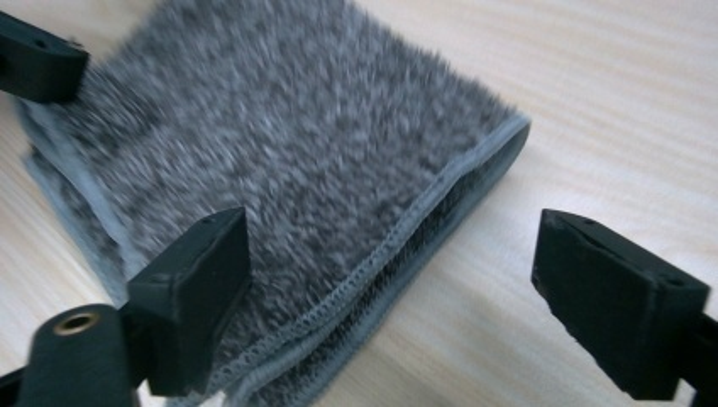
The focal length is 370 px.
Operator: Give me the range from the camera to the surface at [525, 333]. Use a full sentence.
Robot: In this image, the depth of the surface at [525, 333] is roughly 11.6 centimetres.
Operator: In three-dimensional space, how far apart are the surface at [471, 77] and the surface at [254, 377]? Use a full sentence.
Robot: The estimated distance from the surface at [254, 377] to the surface at [471, 77] is 14.5 centimetres.
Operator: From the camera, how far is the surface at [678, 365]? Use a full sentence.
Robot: Along the camera's viewing axis, the surface at [678, 365] is 6.2 centimetres out.
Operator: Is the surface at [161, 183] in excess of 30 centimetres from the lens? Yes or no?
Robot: No
